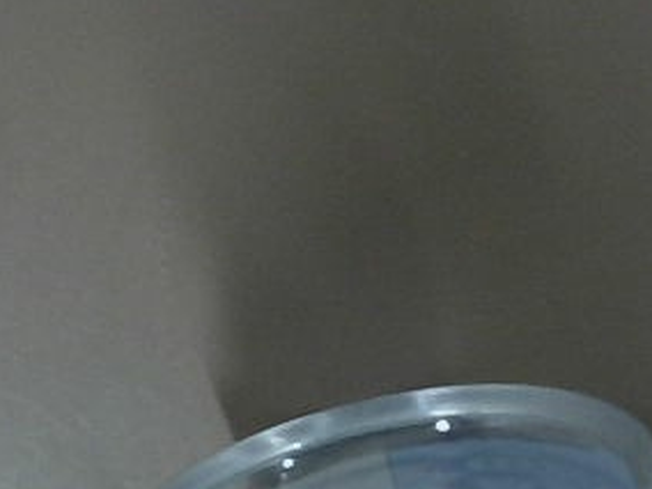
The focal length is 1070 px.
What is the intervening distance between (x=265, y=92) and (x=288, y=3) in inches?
0.55

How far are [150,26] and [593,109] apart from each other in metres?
0.071

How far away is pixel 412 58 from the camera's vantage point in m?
0.170

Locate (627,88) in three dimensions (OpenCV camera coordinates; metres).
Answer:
(0.048, -0.025, 0.172)

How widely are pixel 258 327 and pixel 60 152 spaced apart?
0.041 metres

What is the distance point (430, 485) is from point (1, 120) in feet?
0.294

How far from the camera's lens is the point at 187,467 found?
0.181 m

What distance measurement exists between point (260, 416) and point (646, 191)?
7.4 centimetres

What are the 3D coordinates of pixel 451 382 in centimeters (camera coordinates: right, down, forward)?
(2.1, 2.3, 18.0)

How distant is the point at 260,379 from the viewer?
0.585 ft

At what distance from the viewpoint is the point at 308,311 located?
0.177m

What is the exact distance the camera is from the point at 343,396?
0.179 meters

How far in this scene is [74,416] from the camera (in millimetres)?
178

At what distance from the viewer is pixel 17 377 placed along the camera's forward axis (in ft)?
0.580

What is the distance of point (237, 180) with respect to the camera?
17.2cm

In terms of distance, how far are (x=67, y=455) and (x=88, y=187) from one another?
4.5 centimetres

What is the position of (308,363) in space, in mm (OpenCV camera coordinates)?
(-3, 20, 178)

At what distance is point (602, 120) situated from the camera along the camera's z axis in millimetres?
173
